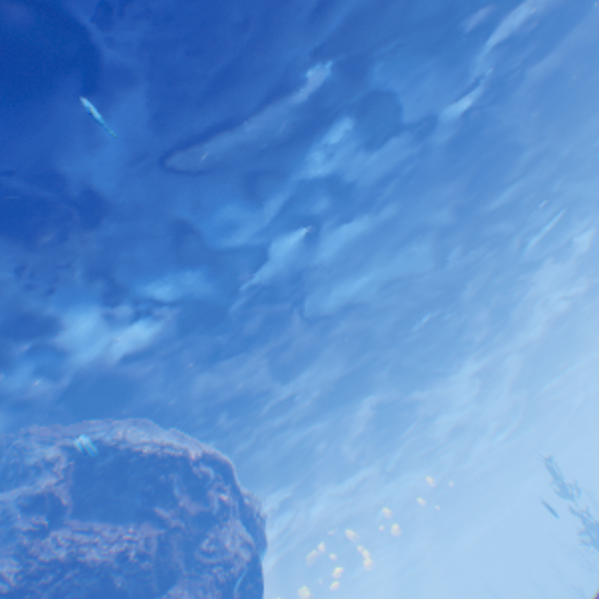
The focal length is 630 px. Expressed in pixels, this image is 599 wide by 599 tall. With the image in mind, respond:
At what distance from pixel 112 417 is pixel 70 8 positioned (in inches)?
367

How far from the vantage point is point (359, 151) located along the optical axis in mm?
12238

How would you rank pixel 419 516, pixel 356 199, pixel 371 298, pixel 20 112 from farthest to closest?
pixel 419 516 > pixel 371 298 > pixel 356 199 > pixel 20 112

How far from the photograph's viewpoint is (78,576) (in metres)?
10.8

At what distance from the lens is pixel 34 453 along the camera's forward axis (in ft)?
38.4

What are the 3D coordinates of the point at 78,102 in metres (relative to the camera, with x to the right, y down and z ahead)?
(-2.97, -2.65, 8.03)

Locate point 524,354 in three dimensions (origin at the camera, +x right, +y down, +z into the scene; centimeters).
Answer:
(1010, 216, 3010)

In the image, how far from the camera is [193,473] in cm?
1293

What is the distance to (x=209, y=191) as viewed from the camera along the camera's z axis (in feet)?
35.2

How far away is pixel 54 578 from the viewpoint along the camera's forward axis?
34.8ft

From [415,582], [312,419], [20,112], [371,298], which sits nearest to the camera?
[20,112]

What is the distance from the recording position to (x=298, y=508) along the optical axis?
27.5m

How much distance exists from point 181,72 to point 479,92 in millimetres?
7116

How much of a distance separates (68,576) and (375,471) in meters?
20.8

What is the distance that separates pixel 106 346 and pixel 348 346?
8.08 meters

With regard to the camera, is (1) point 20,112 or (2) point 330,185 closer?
(1) point 20,112

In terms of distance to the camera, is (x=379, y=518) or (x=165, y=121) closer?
(x=165, y=121)

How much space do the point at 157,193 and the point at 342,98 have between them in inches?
143

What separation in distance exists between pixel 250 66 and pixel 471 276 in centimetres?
1270

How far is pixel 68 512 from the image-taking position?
38.2 ft

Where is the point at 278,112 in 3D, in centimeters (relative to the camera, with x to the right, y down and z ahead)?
(-36, -316, 1020)

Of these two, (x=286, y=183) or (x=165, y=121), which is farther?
(x=286, y=183)

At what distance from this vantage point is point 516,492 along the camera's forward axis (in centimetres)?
6322
